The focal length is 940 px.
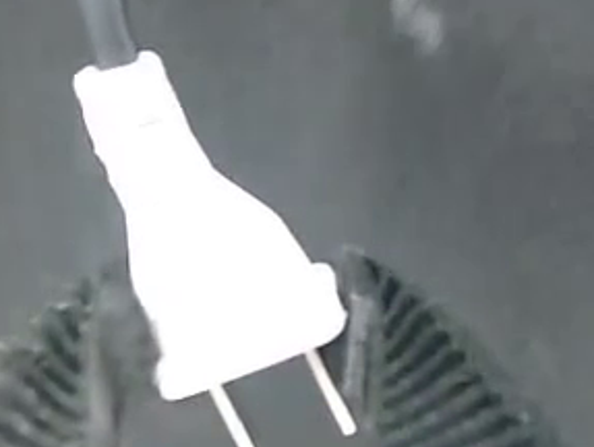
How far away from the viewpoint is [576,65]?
0.516 feet

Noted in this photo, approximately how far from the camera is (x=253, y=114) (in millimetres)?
159

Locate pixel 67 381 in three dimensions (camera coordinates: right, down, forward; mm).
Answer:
(-24, 16, 99)

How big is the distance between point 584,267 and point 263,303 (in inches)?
3.37

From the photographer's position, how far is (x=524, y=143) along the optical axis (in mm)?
163

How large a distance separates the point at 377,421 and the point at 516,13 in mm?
83

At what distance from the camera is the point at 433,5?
0.152 meters

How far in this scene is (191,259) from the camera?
0.108 meters

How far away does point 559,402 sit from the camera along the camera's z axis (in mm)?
186

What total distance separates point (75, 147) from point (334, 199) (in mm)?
46

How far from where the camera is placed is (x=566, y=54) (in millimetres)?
156

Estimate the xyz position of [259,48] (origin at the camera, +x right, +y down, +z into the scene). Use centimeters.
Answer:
(-0.6, -2.9, 15.4)

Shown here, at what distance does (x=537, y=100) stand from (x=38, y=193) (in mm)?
88

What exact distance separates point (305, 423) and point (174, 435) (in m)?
0.026

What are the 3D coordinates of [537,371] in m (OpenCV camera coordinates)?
(0.046, 0.028, 0.183)

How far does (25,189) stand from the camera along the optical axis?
16.4cm

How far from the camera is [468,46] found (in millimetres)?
155

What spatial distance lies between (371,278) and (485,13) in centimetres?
5.8
